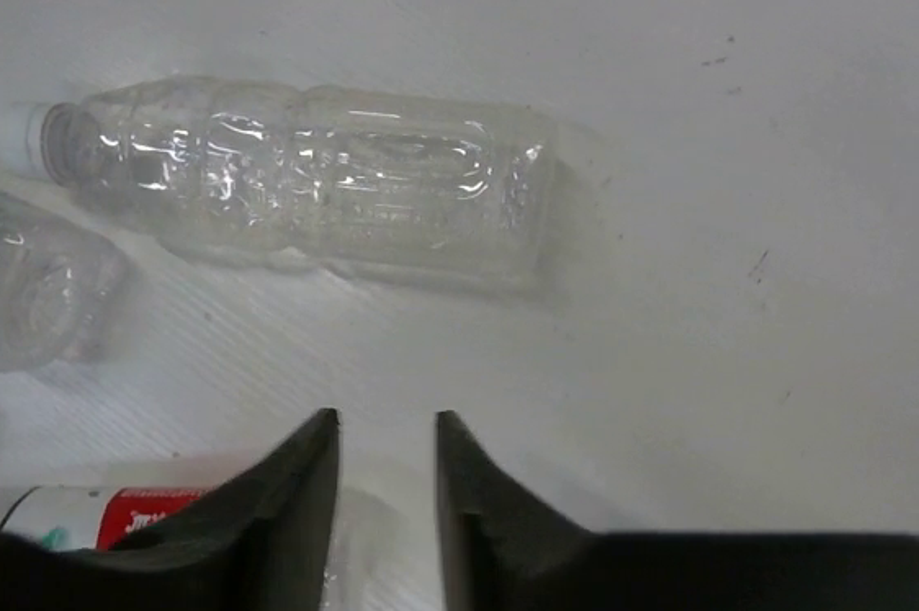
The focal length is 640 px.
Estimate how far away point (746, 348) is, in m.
0.261
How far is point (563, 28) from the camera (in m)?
0.268
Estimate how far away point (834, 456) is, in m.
0.258
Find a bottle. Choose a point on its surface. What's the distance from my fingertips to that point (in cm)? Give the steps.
Where the fingertips would meet: at (385, 424), depth ≈ 14.9 cm
Bottle: at (234, 170), depth ≈ 27.8 cm
Forward = object depth - fingertip depth = 27.8 - 14.9 = 12.9 cm
Right of the fingertips ≈ -7.0 cm
Down from the fingertips ≈ -9.3 cm
Distance = √(forward² + right² + down²) = √(12.9² + (-7.0)² + (-9.3)²) = 17.4 cm
